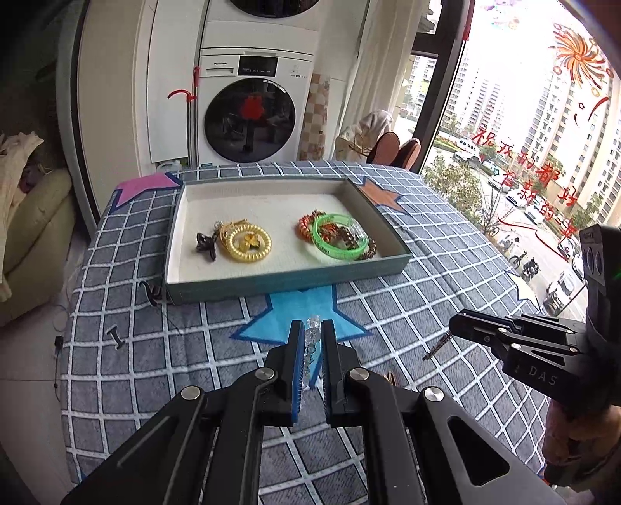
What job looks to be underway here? Someone seems to be using a hand-held gripper to tidy small accessories into a shallow box.
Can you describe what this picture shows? Black gripper arms reach over a table with a grey checked cloth, where a shallow box holds bracelets and a black item, with front-loading laundry machines and a window onto a street behind.
What's the depth to the flat box @ [280, 282]? Give it in metres. Just the number. 0.243
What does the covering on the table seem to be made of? Checked fabric
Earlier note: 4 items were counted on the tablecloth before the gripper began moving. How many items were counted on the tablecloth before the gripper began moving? 4 items
